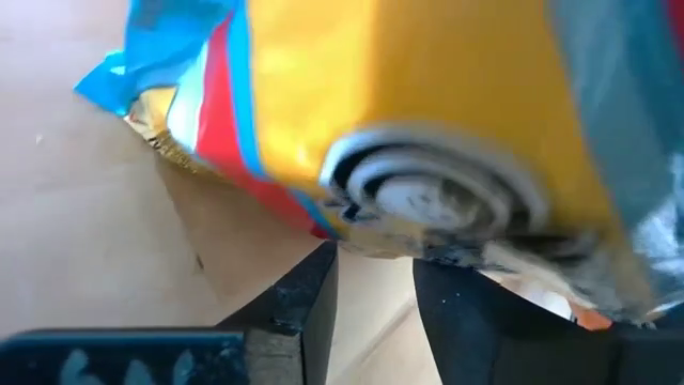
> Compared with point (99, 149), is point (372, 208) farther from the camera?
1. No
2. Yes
1. No
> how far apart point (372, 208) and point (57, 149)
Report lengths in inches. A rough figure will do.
3 inches
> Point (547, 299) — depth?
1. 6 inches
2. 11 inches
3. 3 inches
2. 11 inches
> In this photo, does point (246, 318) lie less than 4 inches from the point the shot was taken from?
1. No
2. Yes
2. Yes
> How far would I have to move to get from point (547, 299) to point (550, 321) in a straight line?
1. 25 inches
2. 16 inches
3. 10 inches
3. 10 inches
